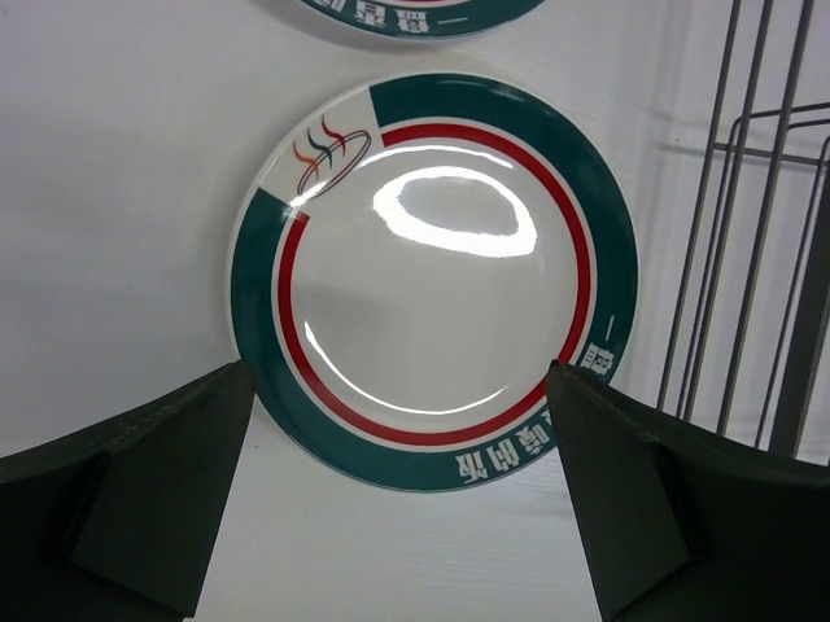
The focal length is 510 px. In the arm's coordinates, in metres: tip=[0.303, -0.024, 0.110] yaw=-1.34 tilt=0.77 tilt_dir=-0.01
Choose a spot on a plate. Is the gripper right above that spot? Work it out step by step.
Plate: at (433, 239)
Going straight down, the gripper lands at: (358, 325)
Offset right in the picture: about 0.036 m
Offset up in the picture: about 0.041 m
Picture right, in the arm's axes = (cos(yaw), sin(yaw)) = (cos(-1.34), sin(-1.34)) = (0.229, -0.973)
Picture up, in the arm's axes = (-sin(yaw), cos(yaw)) = (0.973, 0.229)
Move = offset right * picture right + offset up * picture up = 0.036 * (0.229, -0.973) + 0.041 * (0.973, 0.229) = (0.048, -0.026) m
Target = tip + move = (0.303, -0.024) + (0.048, -0.026) = (0.351, -0.050) m
Distance to move = sqrt(0.048^2 + (-0.026)^2) = 0.055 m
Lined up (within 0.02 m)? 0.055 >= 0.02, so no
